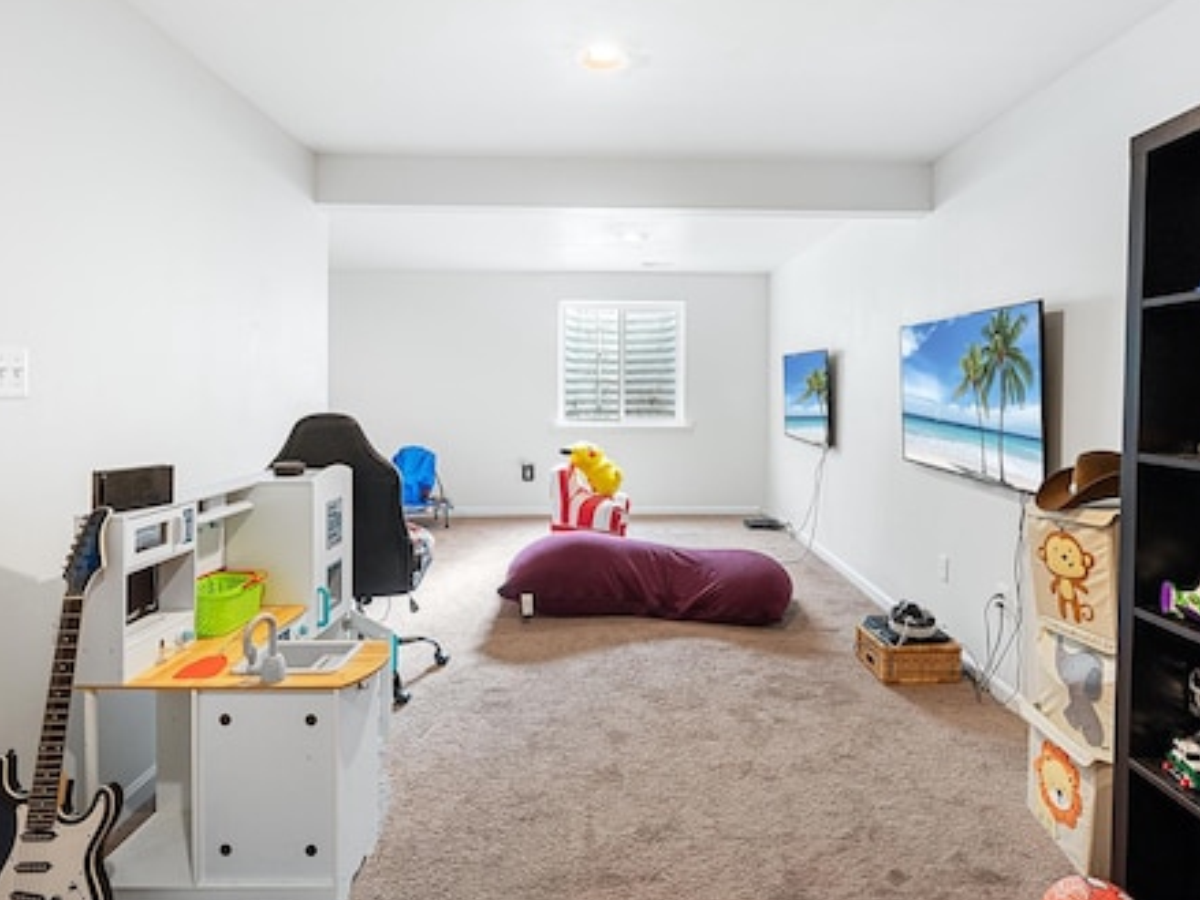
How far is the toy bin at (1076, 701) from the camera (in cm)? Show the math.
Edge pixels: (1088, 642), (1085, 761)
Real span ≈ 33.0 cm
Span in the image = √((1088 - 1085)² + (761 - 642)²) = 119 px
Focal length ≈ 780 px
Distance = focal length × real span / span in the image = 780 × 33.0 / 119 = 216.3 cm
